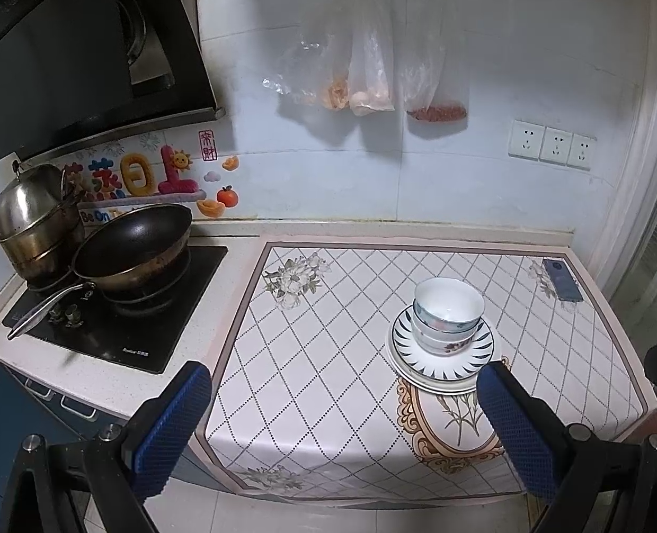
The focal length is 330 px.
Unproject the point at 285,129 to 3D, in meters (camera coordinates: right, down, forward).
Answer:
(-0.099, -0.312, 0.691)

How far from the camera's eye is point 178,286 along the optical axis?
0.689 meters

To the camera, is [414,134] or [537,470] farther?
[414,134]

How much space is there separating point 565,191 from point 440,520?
3.742ft

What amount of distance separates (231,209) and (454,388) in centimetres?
69.4

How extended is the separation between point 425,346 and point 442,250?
36.2 cm

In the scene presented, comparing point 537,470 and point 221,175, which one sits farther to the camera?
point 221,175

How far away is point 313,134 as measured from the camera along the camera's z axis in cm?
69.5

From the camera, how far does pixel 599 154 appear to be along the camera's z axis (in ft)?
1.953

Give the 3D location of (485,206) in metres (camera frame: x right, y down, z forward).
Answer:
(0.403, -0.155, 0.758)

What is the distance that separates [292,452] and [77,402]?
488 millimetres

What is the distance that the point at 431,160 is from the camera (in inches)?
27.63

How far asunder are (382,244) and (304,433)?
1.676 ft

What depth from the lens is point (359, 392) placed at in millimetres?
489

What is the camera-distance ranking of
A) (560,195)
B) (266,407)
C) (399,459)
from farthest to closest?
(560,195), (266,407), (399,459)

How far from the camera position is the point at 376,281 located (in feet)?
2.309

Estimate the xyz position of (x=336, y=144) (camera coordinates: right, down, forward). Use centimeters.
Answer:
(1.6, -27.9, 70.4)

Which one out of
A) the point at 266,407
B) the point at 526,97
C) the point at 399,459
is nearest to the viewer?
the point at 399,459

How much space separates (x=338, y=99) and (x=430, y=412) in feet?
1.912

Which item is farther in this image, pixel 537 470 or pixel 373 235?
pixel 373 235

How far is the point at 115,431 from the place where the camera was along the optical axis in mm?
68

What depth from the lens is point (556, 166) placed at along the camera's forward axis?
64.9 centimetres

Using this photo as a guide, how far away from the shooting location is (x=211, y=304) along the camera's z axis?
2.183ft
